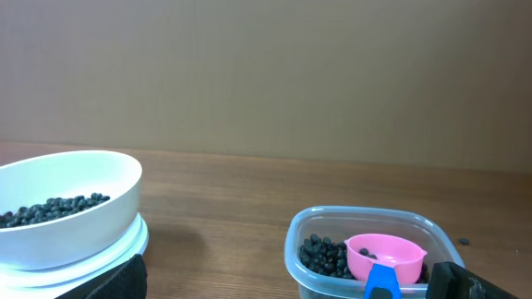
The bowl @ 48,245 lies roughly 27 centimetres from the fingertips.
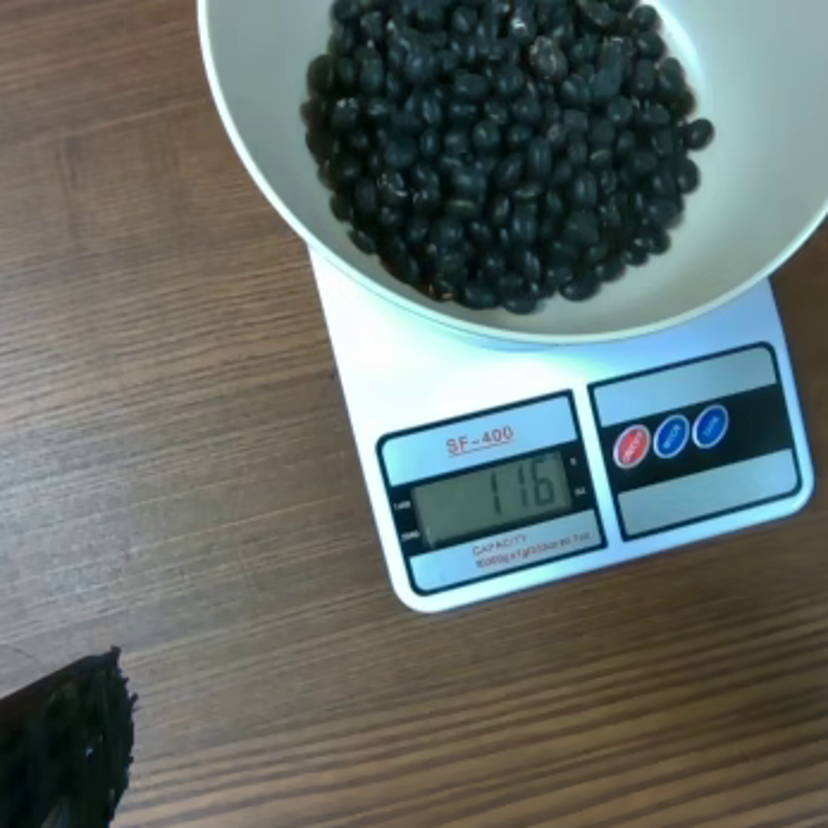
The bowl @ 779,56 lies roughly 21 centimetres from the fingertips.
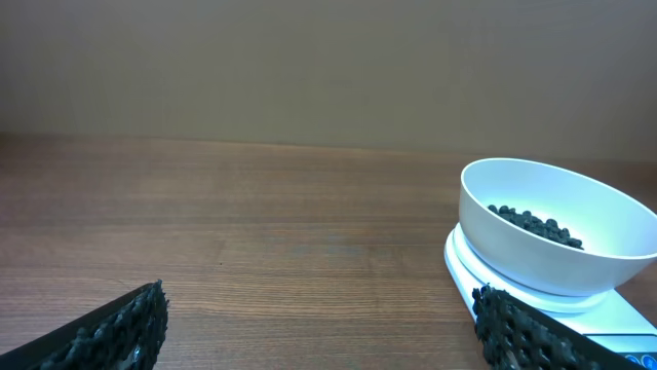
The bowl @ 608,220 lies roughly 37 centimetres from the fingertips.
